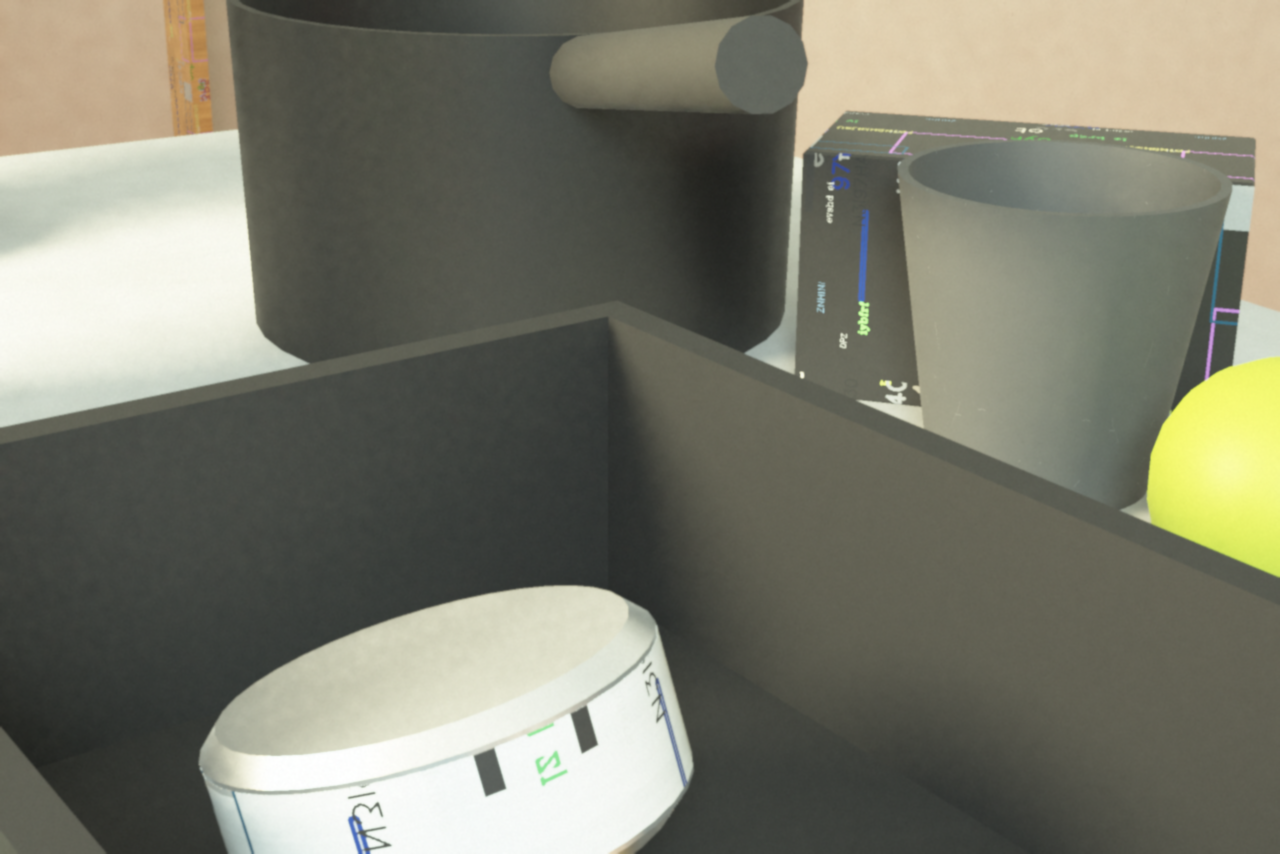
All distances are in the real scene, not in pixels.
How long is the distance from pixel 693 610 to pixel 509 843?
0.477 ft

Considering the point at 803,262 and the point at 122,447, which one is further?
the point at 803,262

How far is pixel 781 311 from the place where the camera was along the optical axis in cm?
69.8

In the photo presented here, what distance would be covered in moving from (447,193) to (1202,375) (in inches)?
9.36

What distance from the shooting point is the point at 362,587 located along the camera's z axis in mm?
440

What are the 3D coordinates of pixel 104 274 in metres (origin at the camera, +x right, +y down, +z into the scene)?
(-0.207, -0.059, 0.753)

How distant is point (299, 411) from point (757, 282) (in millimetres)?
278

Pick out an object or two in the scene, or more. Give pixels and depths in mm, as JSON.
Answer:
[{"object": "pot", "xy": [514, 164], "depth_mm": 602}]

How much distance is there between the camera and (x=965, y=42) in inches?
111.78

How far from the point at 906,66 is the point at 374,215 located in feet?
7.722

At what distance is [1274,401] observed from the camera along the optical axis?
1.481ft

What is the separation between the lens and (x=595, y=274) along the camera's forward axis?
0.620 metres

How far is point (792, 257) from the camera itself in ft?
2.566

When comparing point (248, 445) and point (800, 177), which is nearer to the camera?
point (248, 445)

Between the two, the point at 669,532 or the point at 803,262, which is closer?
the point at 669,532

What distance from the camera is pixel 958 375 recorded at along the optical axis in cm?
53.1

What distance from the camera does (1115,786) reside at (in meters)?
0.355

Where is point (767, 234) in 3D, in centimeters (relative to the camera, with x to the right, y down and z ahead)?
(4.4, -6.6, 66.5)
